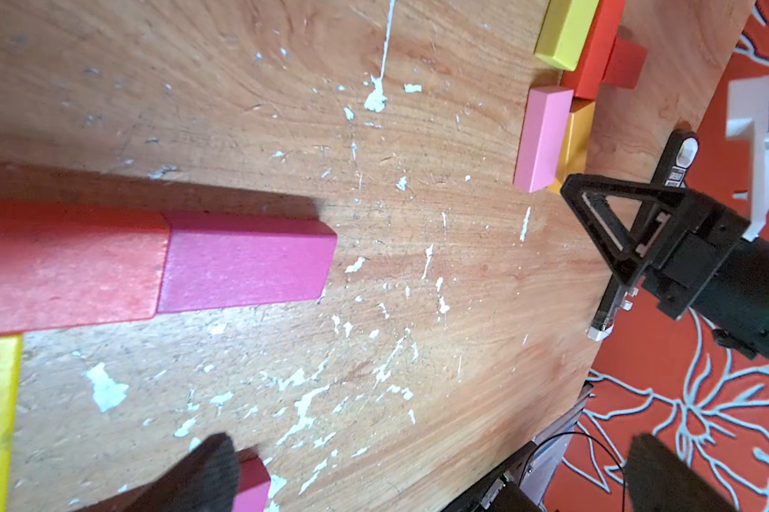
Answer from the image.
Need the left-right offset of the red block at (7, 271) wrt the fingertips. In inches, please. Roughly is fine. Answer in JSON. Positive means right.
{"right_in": -4}
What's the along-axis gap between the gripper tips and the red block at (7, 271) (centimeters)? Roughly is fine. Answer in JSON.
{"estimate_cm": 2}
